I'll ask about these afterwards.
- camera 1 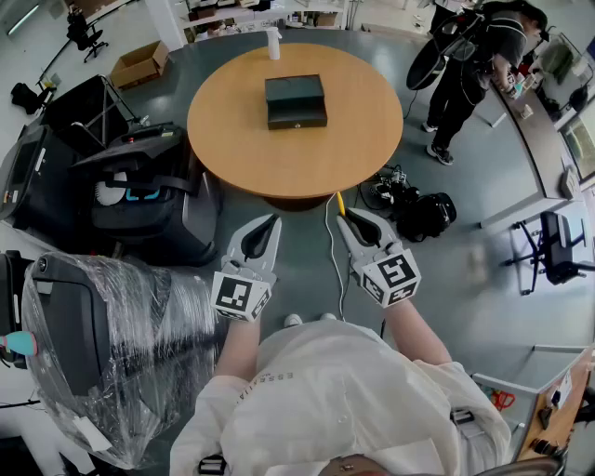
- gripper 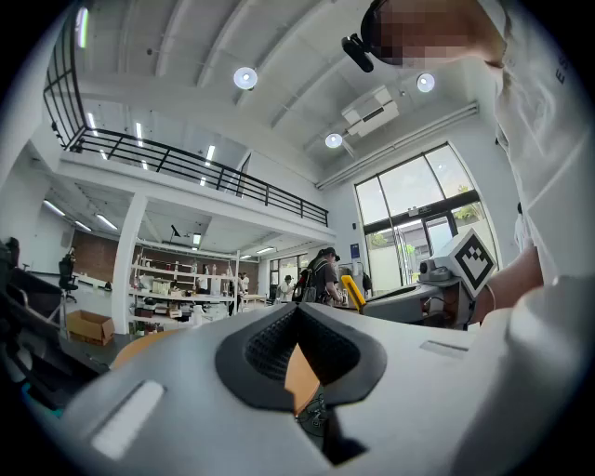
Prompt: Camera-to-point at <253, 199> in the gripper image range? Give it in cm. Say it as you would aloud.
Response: three hundred fifty-seven centimetres

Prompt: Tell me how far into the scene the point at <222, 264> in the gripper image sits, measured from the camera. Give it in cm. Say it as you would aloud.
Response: six hundred ten centimetres

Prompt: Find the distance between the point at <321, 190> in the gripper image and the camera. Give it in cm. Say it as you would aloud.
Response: five hundred eighty-three centimetres

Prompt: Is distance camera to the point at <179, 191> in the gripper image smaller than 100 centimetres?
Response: no

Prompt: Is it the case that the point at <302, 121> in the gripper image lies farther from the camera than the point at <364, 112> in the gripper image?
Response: yes

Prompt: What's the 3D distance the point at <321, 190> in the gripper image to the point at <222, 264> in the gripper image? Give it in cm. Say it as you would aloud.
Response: five hundred sixty-four centimetres

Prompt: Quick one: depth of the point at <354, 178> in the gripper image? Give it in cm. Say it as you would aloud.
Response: four hundred ninety-five centimetres

